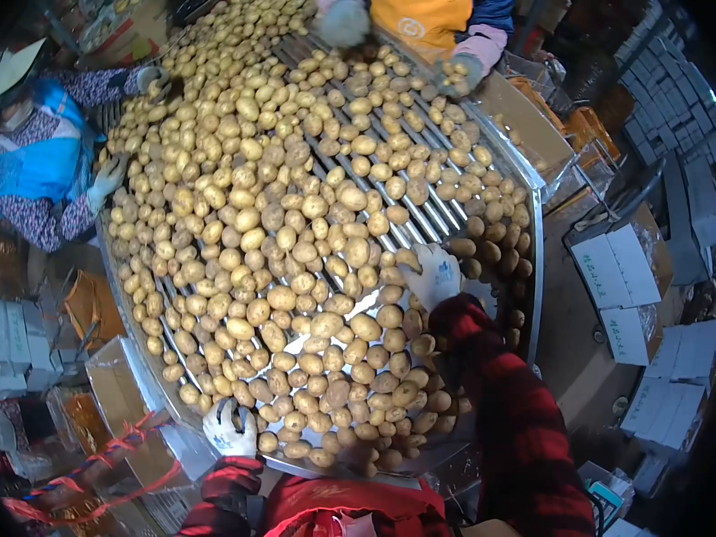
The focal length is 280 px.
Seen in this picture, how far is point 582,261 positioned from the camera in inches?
42.73

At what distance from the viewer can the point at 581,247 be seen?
1.092 metres

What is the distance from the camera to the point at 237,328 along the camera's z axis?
47.7 centimetres

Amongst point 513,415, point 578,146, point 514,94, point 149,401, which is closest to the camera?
point 513,415

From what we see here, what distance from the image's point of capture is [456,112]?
1.888 ft

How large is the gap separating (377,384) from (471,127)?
2.032 feet

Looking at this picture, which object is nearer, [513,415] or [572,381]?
[513,415]

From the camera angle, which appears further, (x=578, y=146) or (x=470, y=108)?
(x=578, y=146)

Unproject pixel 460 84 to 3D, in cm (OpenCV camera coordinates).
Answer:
(22.9, -40.6, 48.1)

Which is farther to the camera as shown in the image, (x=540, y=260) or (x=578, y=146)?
(x=578, y=146)

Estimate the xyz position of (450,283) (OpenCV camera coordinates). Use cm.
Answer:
(15.5, 2.5, 44.5)

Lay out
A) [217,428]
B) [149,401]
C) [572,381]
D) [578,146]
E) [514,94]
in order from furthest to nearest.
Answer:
1. [572,381]
2. [578,146]
3. [514,94]
4. [149,401]
5. [217,428]

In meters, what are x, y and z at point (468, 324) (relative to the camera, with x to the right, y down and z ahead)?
(0.169, 0.085, 0.391)

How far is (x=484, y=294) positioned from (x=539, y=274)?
0.472 ft

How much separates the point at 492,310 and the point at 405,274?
8.95 inches

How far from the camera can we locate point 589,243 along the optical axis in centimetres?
104.3

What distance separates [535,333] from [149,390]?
0.901 meters

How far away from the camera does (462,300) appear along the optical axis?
16.46 inches

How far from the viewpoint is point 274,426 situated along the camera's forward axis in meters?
0.497

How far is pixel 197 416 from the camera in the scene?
0.487 meters

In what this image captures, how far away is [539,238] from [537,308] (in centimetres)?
15.8

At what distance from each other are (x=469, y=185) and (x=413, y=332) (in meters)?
0.338

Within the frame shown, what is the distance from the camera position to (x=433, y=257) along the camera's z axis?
456mm
